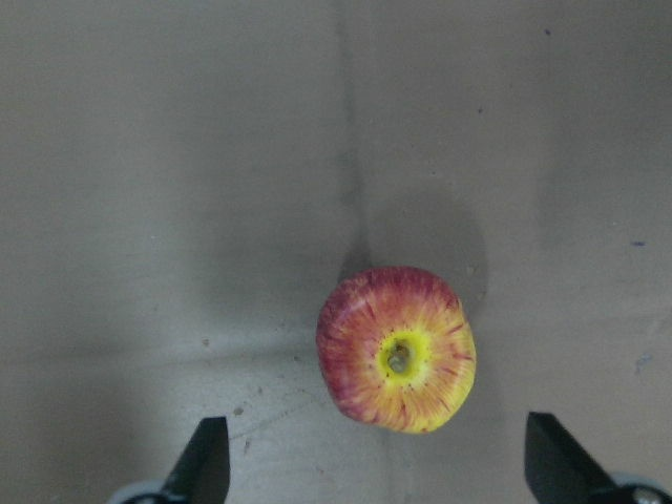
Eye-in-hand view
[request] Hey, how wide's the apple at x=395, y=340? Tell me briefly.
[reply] 6.0 cm
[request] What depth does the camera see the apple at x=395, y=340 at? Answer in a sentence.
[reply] Its depth is about 18.8 cm.
